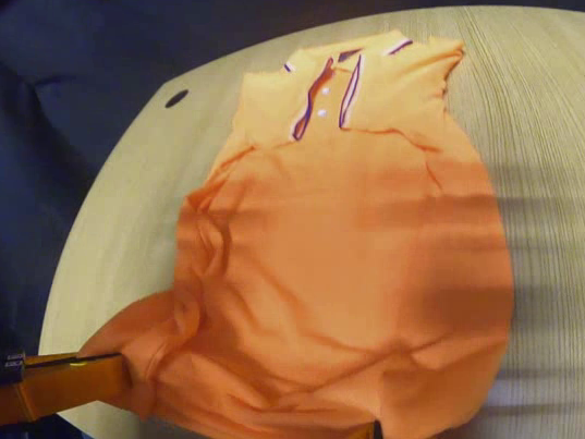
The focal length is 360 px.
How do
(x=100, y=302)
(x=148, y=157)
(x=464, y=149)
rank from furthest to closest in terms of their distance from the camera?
(x=148, y=157) > (x=100, y=302) > (x=464, y=149)

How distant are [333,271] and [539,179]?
0.151 m

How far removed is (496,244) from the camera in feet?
0.554

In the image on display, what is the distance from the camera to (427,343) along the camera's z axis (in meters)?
0.147

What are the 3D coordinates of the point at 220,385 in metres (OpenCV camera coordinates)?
(-0.046, 0.101, 0.175)

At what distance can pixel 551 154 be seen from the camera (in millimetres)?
194

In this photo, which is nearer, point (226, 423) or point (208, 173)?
point (226, 423)

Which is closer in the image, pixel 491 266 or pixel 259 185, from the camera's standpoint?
pixel 491 266

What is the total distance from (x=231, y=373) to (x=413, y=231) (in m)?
0.139

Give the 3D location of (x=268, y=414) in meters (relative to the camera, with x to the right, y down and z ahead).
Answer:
(-0.018, 0.110, 0.154)

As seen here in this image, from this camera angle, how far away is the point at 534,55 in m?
0.286

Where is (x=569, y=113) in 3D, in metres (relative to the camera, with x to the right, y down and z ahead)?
(0.214, -0.116, 0.212)

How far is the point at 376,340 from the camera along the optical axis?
0.525ft

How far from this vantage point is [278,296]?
0.659 feet

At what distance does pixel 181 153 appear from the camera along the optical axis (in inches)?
16.54

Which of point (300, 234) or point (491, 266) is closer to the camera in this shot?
point (491, 266)

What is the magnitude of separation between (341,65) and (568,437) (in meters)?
0.428

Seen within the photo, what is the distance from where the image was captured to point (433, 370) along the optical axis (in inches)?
5.25

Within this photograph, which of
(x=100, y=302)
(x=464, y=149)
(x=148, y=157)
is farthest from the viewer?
(x=148, y=157)

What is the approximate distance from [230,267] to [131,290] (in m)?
0.143

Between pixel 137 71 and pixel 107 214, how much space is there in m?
0.380

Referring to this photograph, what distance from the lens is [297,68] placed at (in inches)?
16.17

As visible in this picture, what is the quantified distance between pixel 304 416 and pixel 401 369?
5.6cm
